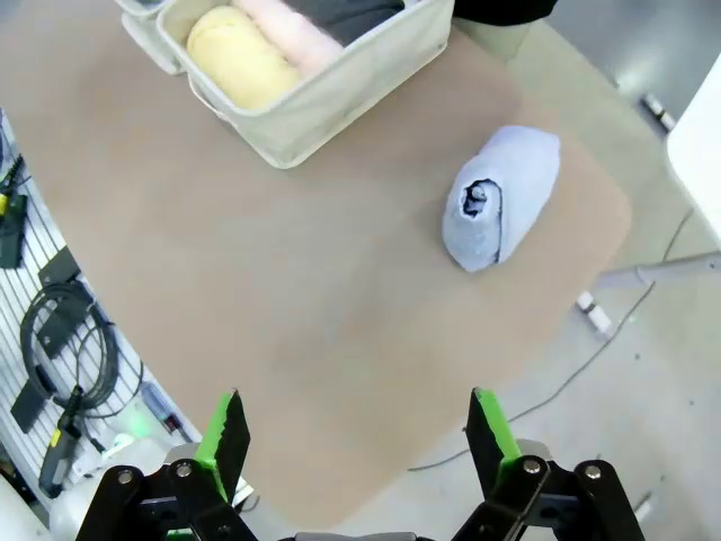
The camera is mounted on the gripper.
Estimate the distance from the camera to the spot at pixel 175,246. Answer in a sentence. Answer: The range from the camera to the spot at pixel 175,246 is 45.8 cm.
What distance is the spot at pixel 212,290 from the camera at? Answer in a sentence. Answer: In this image, the depth of the spot at pixel 212,290 is roughly 45.3 cm.
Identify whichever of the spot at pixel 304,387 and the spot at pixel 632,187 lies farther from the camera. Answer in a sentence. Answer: Between the spot at pixel 304,387 and the spot at pixel 632,187, the more distant from the lens is the spot at pixel 632,187.
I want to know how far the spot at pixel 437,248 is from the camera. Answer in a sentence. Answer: Looking through the camera, the spot at pixel 437,248 is about 45.3 cm away.
